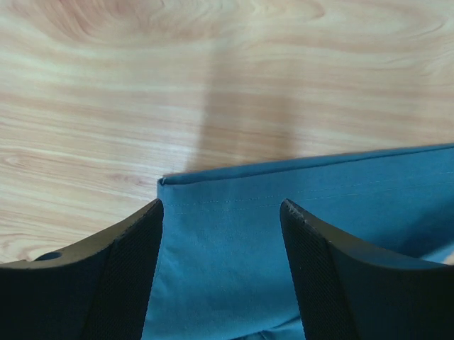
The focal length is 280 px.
Q1. How far apart are the jaw tips and the cloth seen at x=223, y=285? No need to be exact.
A1. Approximately 3 inches

